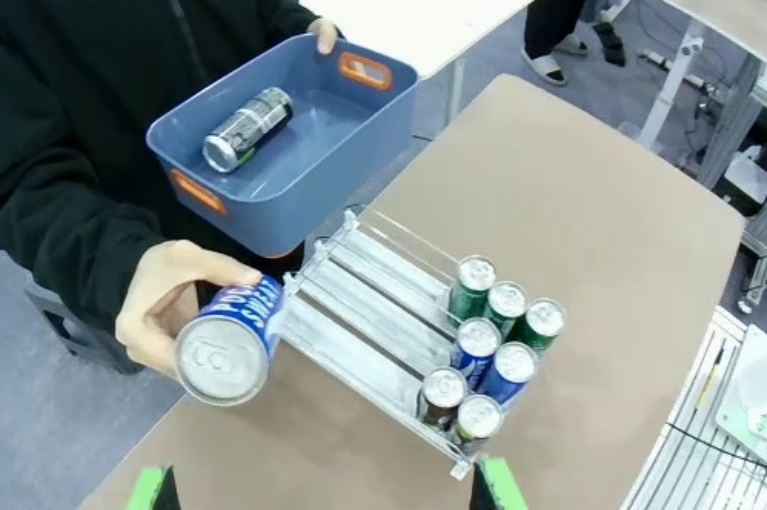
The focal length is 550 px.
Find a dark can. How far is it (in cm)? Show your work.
Location: (260, 119)
Endpoints: (235, 114), (261, 145)
Size in pixels = √((261 − 235)² + (145 − 114)²) = 40 px
True size ≈ 4.7 cm
Depth = focal length × true size / size in pixels = 550 × 4.7 / 40 = 64.6 cm
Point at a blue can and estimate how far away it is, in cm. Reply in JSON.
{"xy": [514, 366], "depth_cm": 62.7}
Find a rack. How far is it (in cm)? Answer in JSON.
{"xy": [371, 318], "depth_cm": 81.8}
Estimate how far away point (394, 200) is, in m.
0.923
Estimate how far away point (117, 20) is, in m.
0.570
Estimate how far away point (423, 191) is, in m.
0.927
